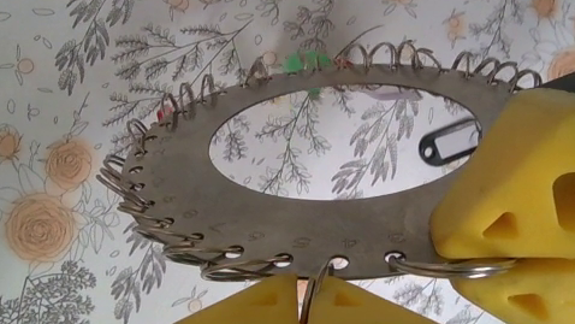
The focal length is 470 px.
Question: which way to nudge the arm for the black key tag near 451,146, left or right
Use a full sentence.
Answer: Measured against the claw, the black key tag near 451,146 lies right.

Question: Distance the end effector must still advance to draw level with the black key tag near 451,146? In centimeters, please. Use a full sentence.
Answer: The gripper's remaining advance to be level with the black key tag near 451,146 is 20.3 cm.

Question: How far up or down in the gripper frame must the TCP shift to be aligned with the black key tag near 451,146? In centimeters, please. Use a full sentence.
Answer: The gripper's vertical error to the black key tag near 451,146, expressed in its own frame, is 7.4 cm down.

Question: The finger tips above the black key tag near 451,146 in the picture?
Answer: No.

